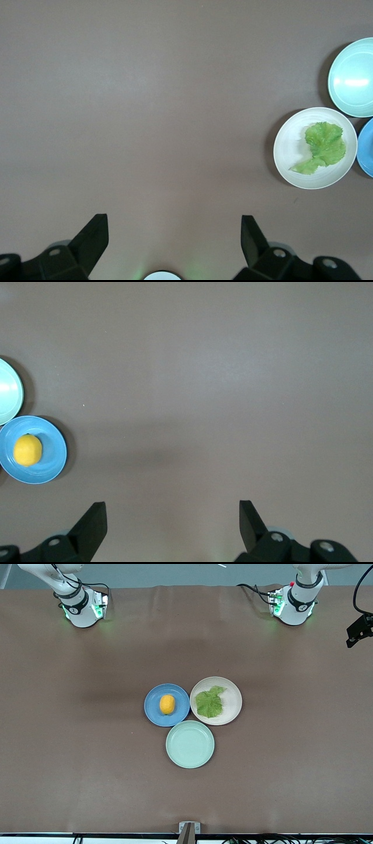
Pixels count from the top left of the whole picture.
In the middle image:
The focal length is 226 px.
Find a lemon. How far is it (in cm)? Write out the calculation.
Location: (26, 450)
Endpoints: (28, 434), (28, 466)
Apparent span = 466 - 434 = 32 px
Actual span ~ 8.7 cm
Depth = focal length * actual span / apparent span = 226 * 8.7 / 32 = 61.4 cm
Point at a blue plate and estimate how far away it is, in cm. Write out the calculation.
Location: (53, 457)
Endpoints: (33, 416), (33, 484)
Apparent span = 484 - 416 = 68 px
Actual span ~ 19.7 cm
Depth = focal length * actual span / apparent span = 226 * 19.7 / 68 = 65.5 cm
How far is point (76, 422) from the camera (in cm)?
64.3
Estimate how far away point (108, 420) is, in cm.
64.1
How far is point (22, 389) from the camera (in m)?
0.61
